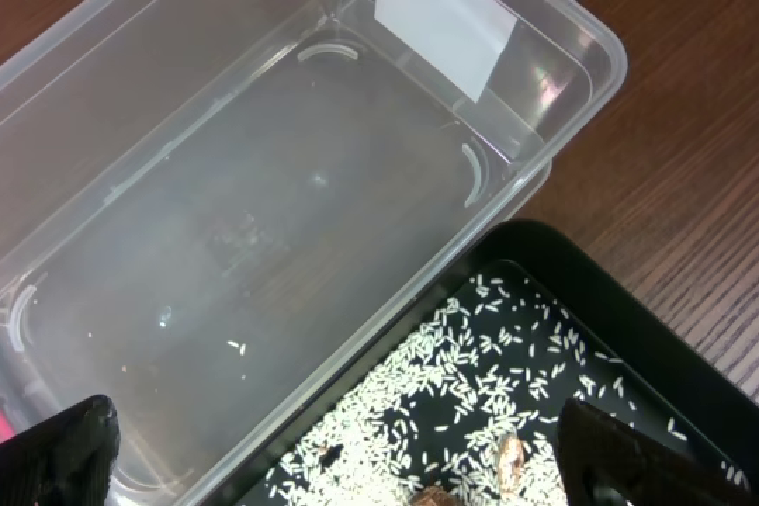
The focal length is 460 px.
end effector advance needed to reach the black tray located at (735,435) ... 8.2 cm
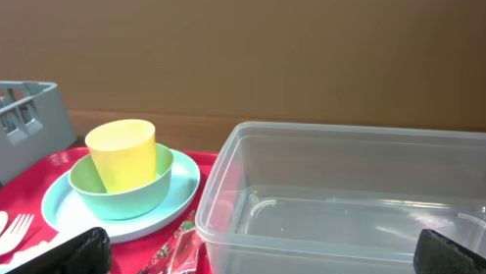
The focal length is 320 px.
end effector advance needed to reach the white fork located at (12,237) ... 18.0 cm
